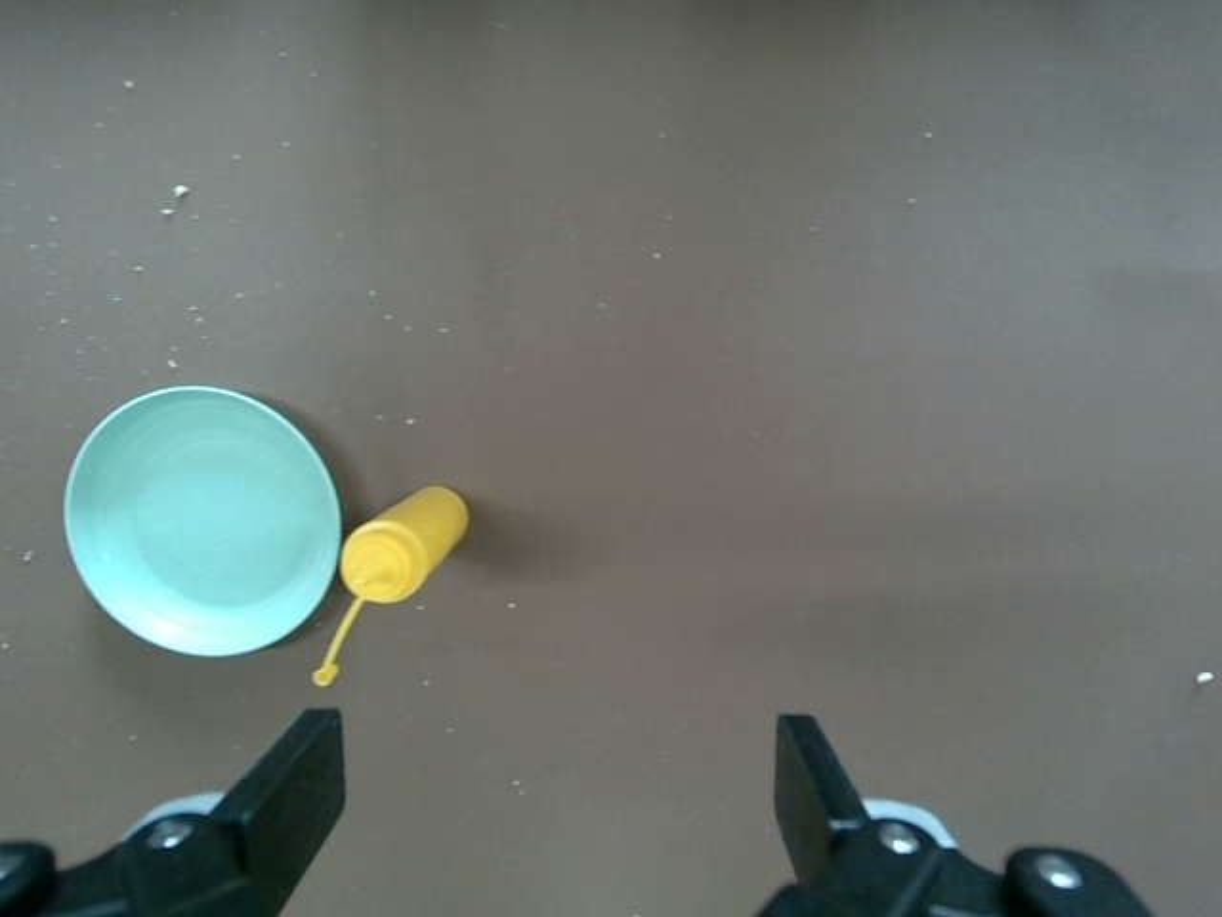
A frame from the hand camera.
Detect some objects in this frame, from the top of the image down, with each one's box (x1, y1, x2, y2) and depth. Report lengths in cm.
turquoise plate: [65, 386, 340, 657]; 54.9 cm
yellow squeeze bottle: [313, 487, 470, 686]; 41.1 cm

